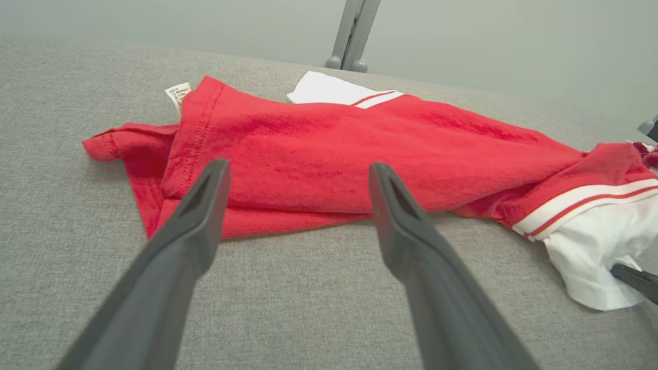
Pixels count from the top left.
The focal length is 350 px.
The depth of point (x=488, y=39) minus the depth of point (x=296, y=233) comes out to 25 inches.
In this image, the depth of point (x=100, y=280) is roughly 7 inches.
Looking through the camera, point (x=501, y=186) is about 11 inches away.
The photo places point (x=34, y=261) at a depth of 7 inches.
Point (x=242, y=125) lies at roughly 9 inches from the camera.
In this image, the depth of point (x=274, y=189) is roughly 9 inches.
Measured in 3D, the distance from point (x=501, y=186) to point (x=242, y=125) is 8 inches.
